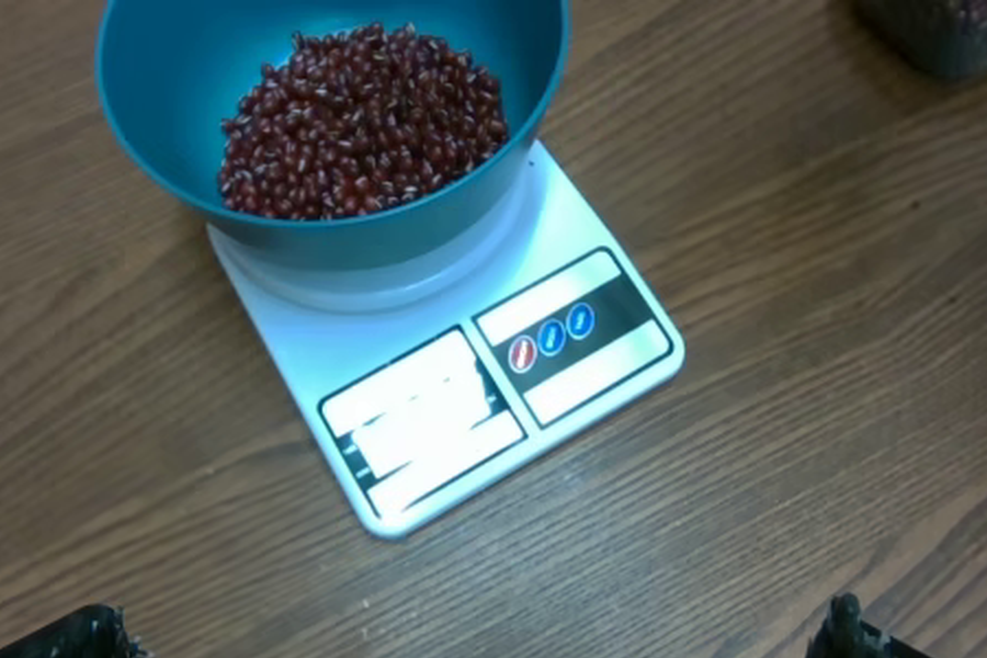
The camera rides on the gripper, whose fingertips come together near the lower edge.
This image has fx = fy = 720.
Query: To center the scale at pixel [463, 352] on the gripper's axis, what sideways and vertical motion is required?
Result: 0.6 centimetres left / 4.1 centimetres down
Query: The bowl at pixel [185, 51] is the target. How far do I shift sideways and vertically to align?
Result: 11.8 centimetres left / 7.2 centimetres up
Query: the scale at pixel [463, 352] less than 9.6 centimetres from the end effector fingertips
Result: no
